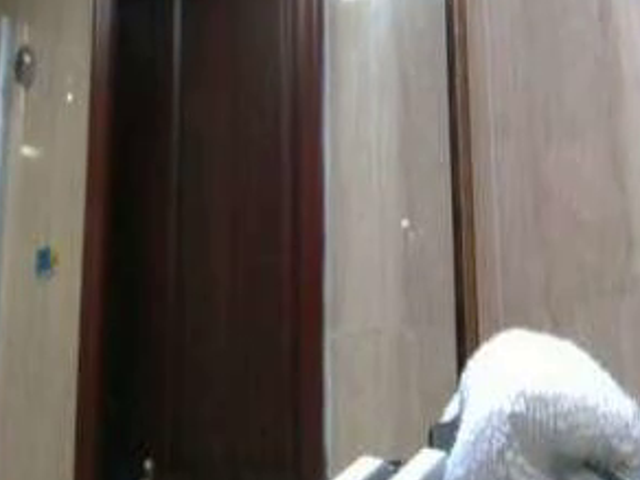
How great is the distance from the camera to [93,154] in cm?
182.6

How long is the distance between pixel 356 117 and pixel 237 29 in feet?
1.686

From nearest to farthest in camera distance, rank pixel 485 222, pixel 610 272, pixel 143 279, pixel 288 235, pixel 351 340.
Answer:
pixel 610 272 → pixel 485 222 → pixel 351 340 → pixel 288 235 → pixel 143 279

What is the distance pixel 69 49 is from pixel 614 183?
1.530 meters

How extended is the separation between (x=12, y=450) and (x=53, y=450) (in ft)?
0.608

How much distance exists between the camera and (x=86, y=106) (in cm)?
190.9

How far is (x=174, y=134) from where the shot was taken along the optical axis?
1.823 meters

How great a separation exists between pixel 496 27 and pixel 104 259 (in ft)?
3.445

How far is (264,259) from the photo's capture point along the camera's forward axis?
5.086 ft

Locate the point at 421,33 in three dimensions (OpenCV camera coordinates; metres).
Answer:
(0.179, -0.268, 1.216)

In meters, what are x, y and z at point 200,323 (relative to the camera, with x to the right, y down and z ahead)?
(-0.257, 0.138, 1.674)

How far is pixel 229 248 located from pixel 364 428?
0.556 meters

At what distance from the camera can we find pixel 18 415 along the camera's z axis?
6.406ft

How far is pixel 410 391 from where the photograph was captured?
1154 millimetres

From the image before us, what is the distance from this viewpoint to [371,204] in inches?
49.42

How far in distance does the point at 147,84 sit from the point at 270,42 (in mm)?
414

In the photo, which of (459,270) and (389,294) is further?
(389,294)

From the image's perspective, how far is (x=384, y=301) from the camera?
3.974 ft

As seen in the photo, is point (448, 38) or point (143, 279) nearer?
point (448, 38)

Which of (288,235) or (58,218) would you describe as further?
(58,218)

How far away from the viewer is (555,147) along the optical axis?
1.023 metres

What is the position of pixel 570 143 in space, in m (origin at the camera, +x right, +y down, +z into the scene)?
(0.371, -0.107, 1.007)

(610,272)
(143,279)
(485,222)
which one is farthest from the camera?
(143,279)
